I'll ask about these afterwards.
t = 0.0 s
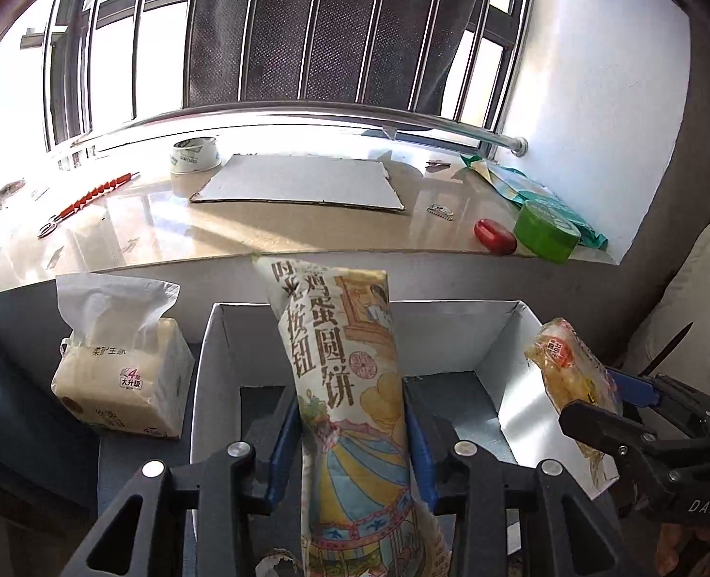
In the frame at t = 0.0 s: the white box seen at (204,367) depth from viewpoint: 6.7 inches
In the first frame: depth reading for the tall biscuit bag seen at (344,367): 3.8 inches
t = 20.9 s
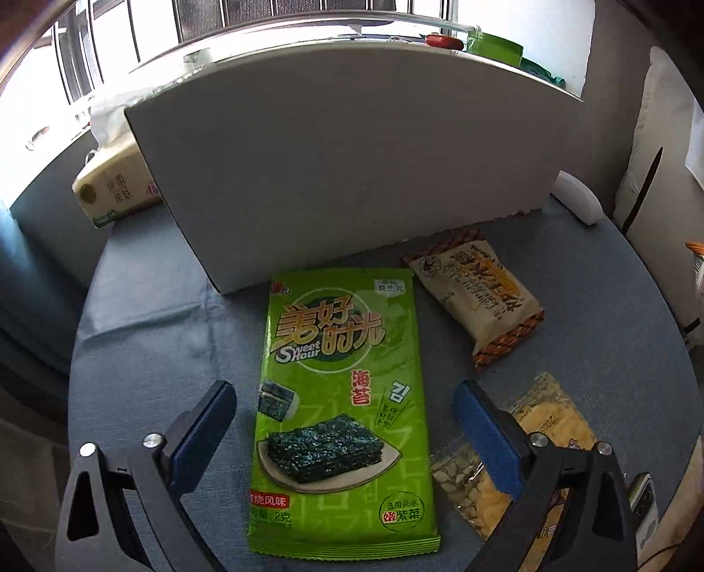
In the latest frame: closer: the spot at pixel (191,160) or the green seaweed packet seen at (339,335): the spot at pixel (191,160)
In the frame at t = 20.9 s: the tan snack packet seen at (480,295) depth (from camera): 5.0 inches
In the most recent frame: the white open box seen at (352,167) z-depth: 4.4 inches
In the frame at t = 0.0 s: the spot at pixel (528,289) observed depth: 16.0 inches
